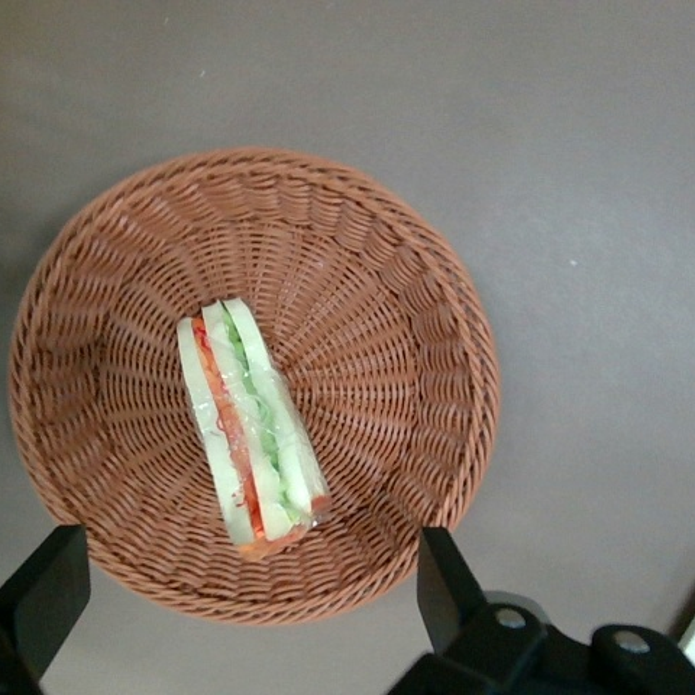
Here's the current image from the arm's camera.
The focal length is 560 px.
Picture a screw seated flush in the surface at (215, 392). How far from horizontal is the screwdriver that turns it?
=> 47 degrees
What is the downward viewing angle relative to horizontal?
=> 80 degrees
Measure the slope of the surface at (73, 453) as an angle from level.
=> 57 degrees
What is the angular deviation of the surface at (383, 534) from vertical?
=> 26 degrees
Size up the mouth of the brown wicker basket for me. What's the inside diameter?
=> 27 cm
